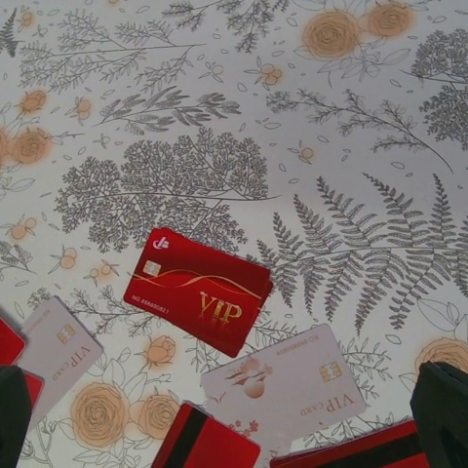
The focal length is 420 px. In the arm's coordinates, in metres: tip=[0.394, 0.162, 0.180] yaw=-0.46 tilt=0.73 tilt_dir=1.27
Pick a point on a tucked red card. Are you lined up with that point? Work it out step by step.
Tucked red card: pixel (201, 444)
Going straight down, the gripper lands at: (270, 366)
Error right in the picture ~ -0.043 m
Error up in the picture ~ -0.045 m
Picture right, in the arm's axes = (cos(yaw), sin(yaw)) = (cos(-0.46), sin(-0.46)) = (0.896, -0.444)
Picture up, in the arm's axes = (-sin(yaw), cos(yaw)) = (0.444, 0.896)
Move = error right * picture right + error up * picture up = -0.043 * (0.896, -0.444) + (-0.045) * (0.444, 0.896) = (-0.059, -0.021) m
New position = tip + move = (0.394, 0.162) + (-0.059, -0.021) = (0.335, 0.141) m
Length of the move = sqrt((-0.059)**2 + (-0.021)**2) = 0.063 m
Lined up (within 0.02 m)? 0.063 >= 0.02, so no
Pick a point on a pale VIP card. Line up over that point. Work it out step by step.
Pale VIP card: pixel (288, 387)
Going straight down, the gripper lands at: (270, 366)
Error right in the picture ~ 0.010 m
Error up in the picture ~ -0.012 m
Picture right, in the arm's axes = (cos(yaw), sin(yaw)) = (cos(-0.46), sin(-0.46)) = (0.896, -0.444)
Picture up, in the arm's axes = (-sin(yaw), cos(yaw)) = (0.444, 0.896)
Move = error right * picture right + error up * picture up = 0.010 * (0.896, -0.444) + (-0.012) * (0.444, 0.896) = (0.004, -0.015) m
New position = tip + move = (0.394, 0.162) + (0.004, -0.015) = (0.398, 0.147) m
Length of the move = sqrt(0.004**2 + (-0.015)**2) = 0.016 m
Lined up already (within 0.02 m)? 0.016 < 0.02, so yes
